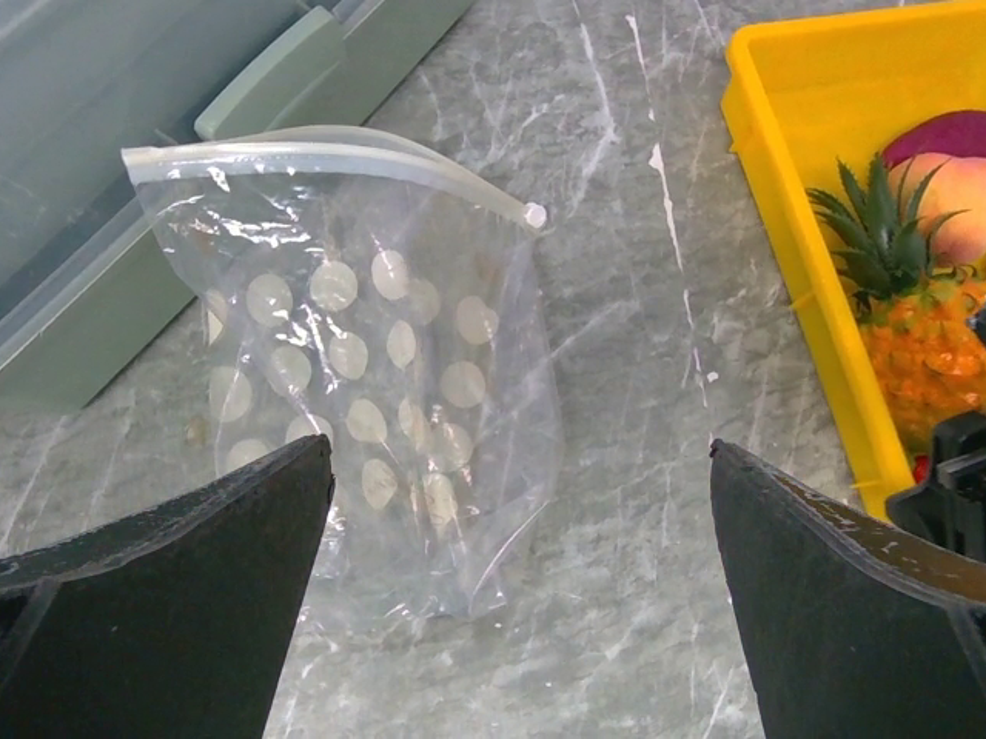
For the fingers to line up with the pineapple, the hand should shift 23.0 centimetres right.
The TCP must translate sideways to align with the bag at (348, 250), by 10.1 centimetres left.
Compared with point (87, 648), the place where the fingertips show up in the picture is higher.
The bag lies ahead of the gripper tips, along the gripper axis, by 19.3 centimetres.
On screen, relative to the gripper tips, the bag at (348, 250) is higher.
